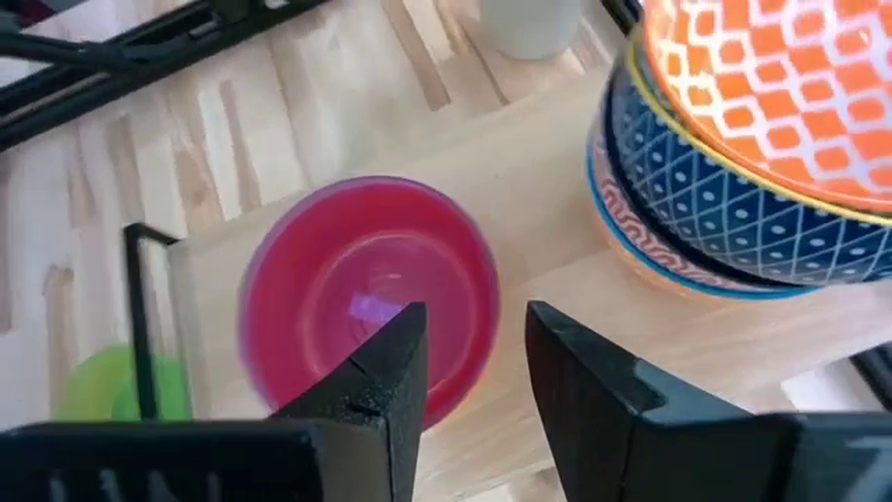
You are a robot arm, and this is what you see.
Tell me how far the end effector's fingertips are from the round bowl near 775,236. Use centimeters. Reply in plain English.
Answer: The round bowl near 775,236 sits 9.3 centimetres from the gripper's fingertips.
